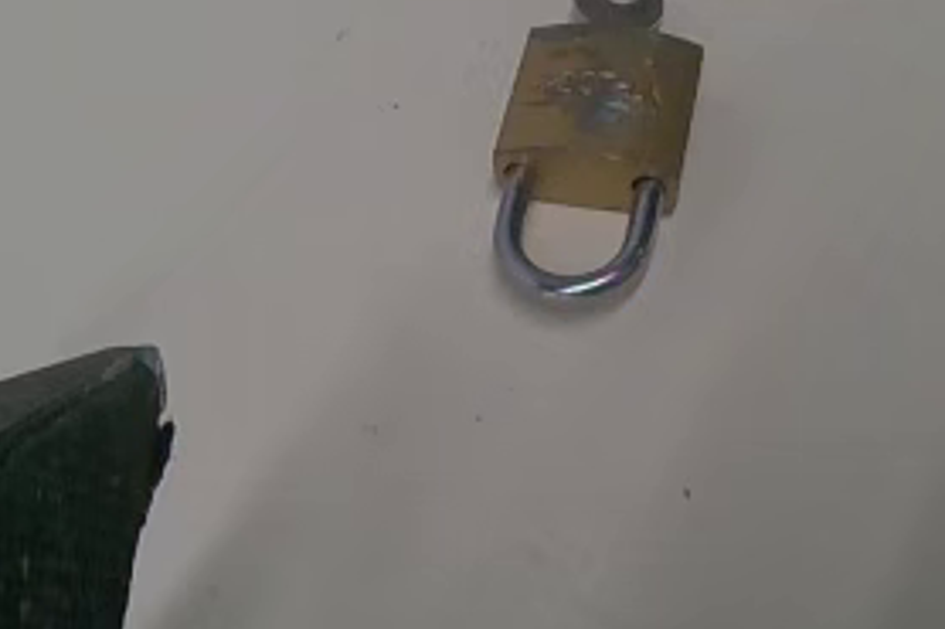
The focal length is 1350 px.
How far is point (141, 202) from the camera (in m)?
0.171
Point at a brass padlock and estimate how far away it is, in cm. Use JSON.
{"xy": [599, 107], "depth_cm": 16.5}
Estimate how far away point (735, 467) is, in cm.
14.4
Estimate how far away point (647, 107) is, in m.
0.165
